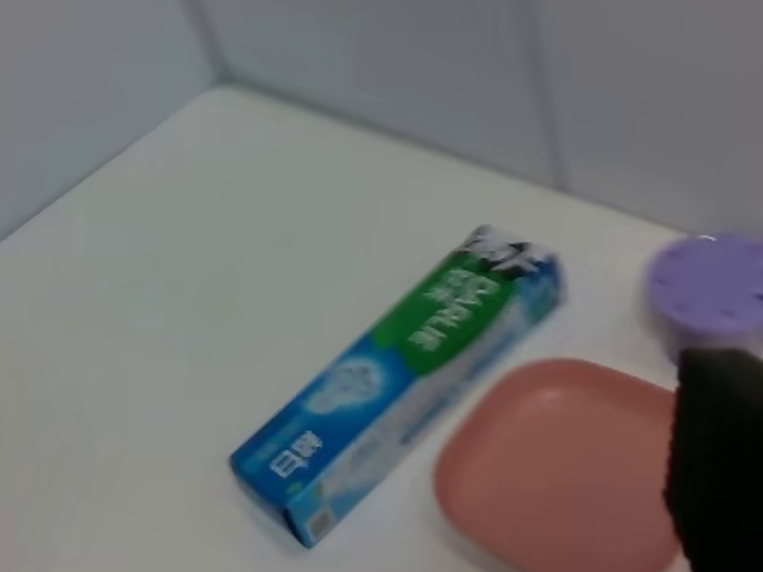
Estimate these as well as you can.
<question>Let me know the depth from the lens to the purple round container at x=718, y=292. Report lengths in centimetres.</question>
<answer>approx. 58.1 centimetres</answer>
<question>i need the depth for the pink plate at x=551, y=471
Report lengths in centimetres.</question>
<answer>approx. 58.2 centimetres</answer>
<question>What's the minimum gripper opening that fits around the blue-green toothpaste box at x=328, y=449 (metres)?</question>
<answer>approx. 0.065 metres</answer>
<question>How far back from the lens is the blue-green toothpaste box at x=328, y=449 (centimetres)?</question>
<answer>approx. 59.1 centimetres</answer>
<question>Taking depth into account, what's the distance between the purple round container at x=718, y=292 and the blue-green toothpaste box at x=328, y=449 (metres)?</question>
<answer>approx. 0.229 metres</answer>
